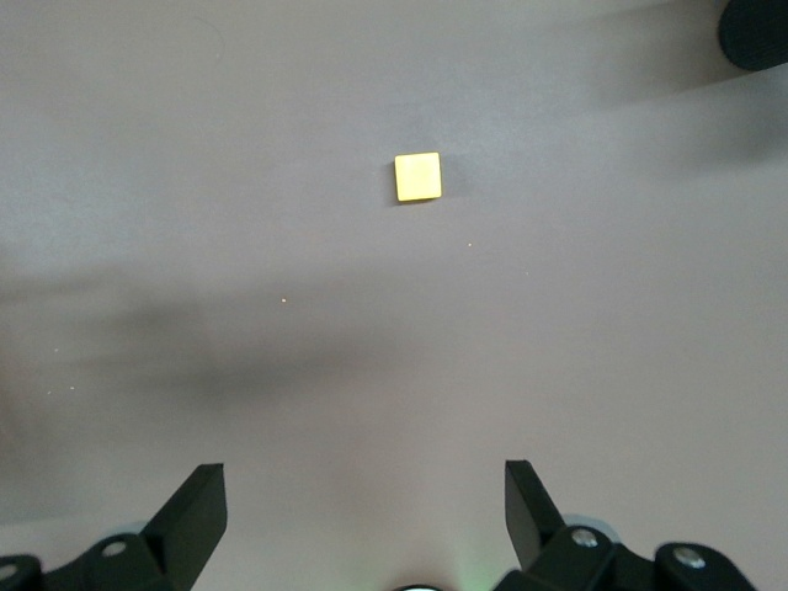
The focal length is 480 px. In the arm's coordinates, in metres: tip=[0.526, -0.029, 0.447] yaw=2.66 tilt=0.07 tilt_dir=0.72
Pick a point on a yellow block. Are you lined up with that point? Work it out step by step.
Yellow block: at (418, 177)
Spot straight below the gripper: (393, 280)
Error right in the picture: about 0.030 m
Error up in the picture: about 0.123 m
Picture right, in the arm's axes = (cos(yaw), sin(yaw)) = (cos(2.66), sin(2.66)) = (-0.886, 0.463)
Picture up, in the arm's axes = (-sin(yaw), cos(yaw)) = (-0.463, -0.886)
Move = error right * picture right + error up * picture up = 0.030 * (-0.886, 0.463) + 0.123 * (-0.463, -0.886) = (-0.084, -0.095) m
Goal = tip + move = (0.526, -0.029) + (-0.084, -0.095) = (0.442, -0.124) m
Distance to move = sqrt((-0.084)^2 + (-0.095)^2) = 0.127 m
Lined up (within 0.02 m)? 0.127 >= 0.02, so no
